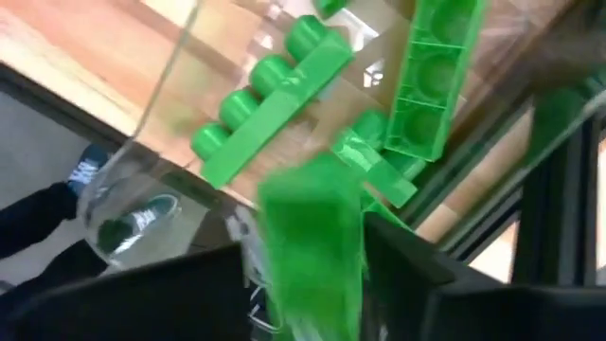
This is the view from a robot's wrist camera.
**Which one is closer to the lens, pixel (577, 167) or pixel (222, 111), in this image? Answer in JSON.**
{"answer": "pixel (577, 167)"}

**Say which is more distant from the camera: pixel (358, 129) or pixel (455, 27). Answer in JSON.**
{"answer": "pixel (358, 129)"}

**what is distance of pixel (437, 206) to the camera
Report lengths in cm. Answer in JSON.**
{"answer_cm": 24.1}

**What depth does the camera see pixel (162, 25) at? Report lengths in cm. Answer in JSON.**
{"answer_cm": 21.2}

